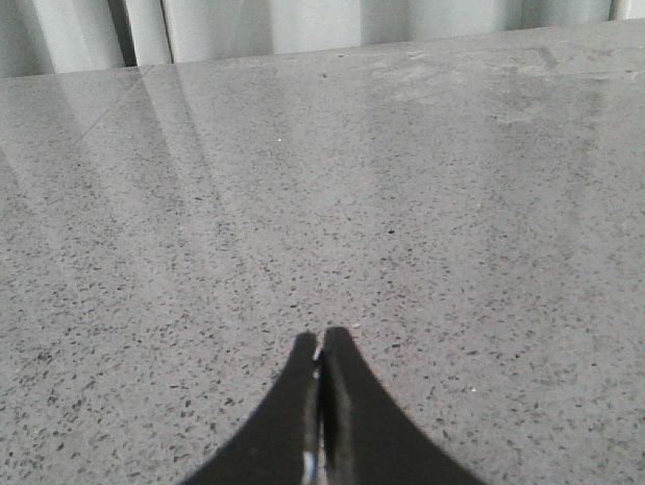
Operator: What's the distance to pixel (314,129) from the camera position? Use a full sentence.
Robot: Looking through the camera, pixel (314,129) is about 40.5 cm away.
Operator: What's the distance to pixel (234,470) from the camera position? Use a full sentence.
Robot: Looking through the camera, pixel (234,470) is about 6.5 cm away.
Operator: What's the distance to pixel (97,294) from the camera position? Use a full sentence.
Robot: Looking through the camera, pixel (97,294) is about 24.9 cm away.
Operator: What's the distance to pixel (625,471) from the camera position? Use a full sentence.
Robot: Looking through the camera, pixel (625,471) is about 15.5 cm away.
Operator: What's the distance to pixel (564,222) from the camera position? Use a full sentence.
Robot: Looking through the camera, pixel (564,222) is about 26.6 cm away.
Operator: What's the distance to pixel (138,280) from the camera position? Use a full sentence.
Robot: Looking through the camera, pixel (138,280) is about 25.6 cm away.
